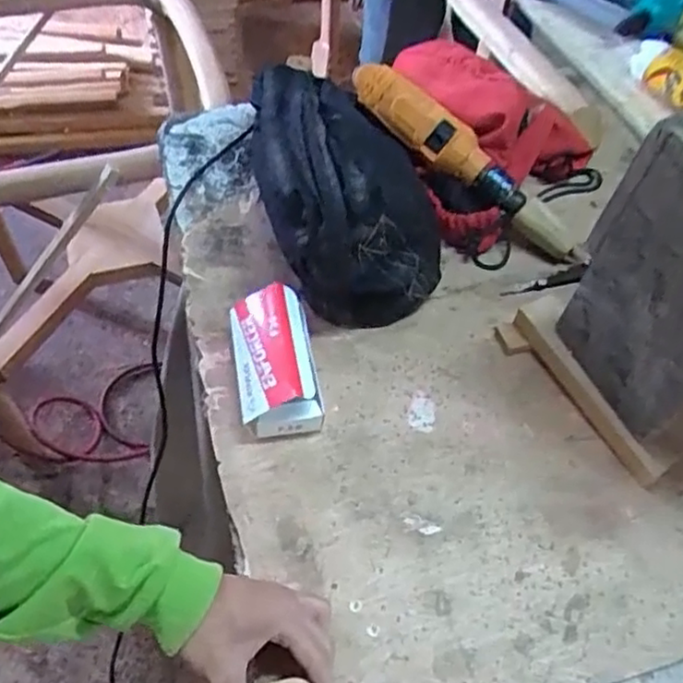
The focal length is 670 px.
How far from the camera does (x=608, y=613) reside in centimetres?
54.2

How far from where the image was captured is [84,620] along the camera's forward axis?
46.0 centimetres

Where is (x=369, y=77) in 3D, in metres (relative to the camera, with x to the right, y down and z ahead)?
(0.033, -0.310, 0.790)

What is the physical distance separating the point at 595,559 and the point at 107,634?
96.1cm

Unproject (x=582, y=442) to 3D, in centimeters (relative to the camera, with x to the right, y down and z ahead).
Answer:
(22.7, 9.5, 63.3)

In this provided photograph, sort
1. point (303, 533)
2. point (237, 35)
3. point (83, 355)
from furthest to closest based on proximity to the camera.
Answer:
1. point (237, 35)
2. point (83, 355)
3. point (303, 533)

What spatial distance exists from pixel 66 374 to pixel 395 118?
3.520ft

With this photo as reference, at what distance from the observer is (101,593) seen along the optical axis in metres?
0.430

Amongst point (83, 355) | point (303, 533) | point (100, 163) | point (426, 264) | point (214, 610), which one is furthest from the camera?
point (83, 355)

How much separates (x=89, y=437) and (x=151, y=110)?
3.551 feet

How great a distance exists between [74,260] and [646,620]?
119.0 centimetres

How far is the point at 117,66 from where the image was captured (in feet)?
6.902

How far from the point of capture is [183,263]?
739 mm

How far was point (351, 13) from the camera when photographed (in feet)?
7.513

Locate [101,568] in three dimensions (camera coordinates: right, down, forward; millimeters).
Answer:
(-152, 144, 426)

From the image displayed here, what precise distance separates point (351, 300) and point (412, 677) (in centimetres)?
34.6

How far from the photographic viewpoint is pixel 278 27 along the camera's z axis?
225.0cm

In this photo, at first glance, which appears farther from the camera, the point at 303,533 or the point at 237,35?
the point at 237,35

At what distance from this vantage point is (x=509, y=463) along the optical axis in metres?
0.615

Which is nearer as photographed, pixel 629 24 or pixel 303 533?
pixel 303 533

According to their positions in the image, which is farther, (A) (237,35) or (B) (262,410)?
(A) (237,35)

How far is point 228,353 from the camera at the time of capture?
0.659m

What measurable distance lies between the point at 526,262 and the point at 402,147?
0.193 meters
